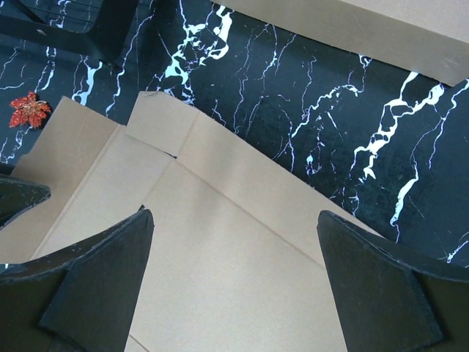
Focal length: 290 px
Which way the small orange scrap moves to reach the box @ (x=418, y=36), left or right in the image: right.
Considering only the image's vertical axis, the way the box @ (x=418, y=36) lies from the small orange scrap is up.
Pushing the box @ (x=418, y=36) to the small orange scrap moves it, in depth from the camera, farther
